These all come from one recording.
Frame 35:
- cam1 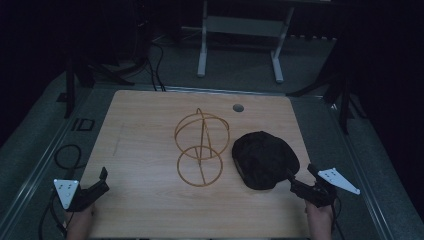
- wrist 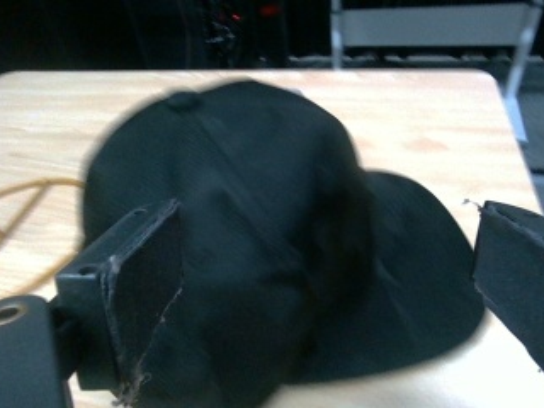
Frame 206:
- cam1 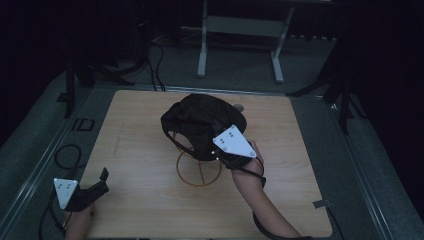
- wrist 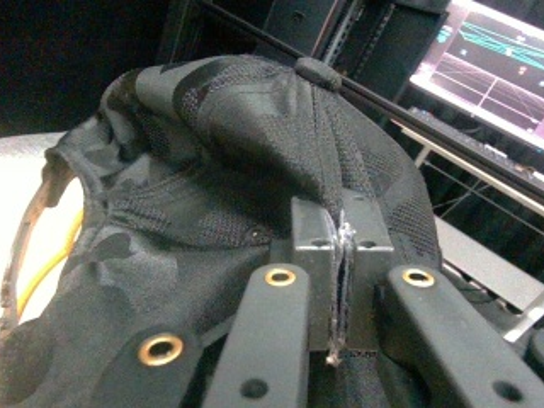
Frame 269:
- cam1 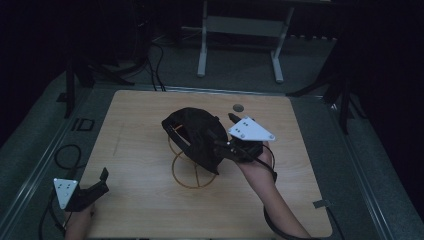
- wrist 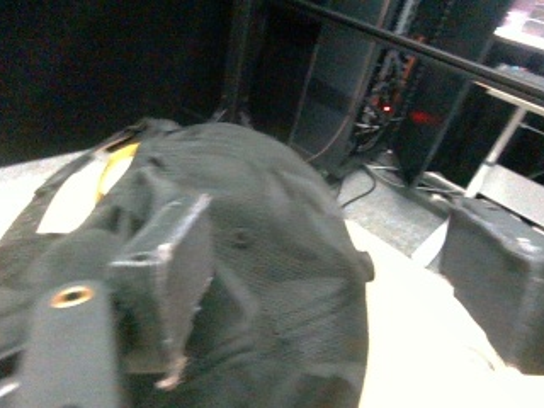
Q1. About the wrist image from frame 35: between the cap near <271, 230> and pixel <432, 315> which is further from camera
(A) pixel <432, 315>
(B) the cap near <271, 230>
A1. (A) pixel <432, 315>

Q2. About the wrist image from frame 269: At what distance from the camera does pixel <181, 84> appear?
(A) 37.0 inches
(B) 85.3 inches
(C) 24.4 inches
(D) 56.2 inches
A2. (D) 56.2 inches

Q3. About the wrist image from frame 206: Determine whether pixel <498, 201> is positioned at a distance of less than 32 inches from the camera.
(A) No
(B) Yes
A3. (A) No

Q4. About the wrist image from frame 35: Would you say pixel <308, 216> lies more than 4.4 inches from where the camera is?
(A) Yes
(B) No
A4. (A) Yes

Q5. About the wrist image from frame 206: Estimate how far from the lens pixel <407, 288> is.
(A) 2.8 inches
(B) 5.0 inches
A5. (A) 2.8 inches

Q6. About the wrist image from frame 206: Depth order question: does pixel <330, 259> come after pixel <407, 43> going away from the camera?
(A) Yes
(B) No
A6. (B) No

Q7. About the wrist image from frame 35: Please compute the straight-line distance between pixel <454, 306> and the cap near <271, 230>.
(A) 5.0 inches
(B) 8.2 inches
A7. (A) 5.0 inches

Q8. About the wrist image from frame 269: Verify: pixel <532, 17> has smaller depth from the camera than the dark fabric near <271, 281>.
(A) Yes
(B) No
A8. (B) No

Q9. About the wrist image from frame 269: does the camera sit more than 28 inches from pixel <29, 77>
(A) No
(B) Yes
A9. (B) Yes

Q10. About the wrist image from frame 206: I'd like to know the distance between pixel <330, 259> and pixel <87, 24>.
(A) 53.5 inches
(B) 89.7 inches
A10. (A) 53.5 inches

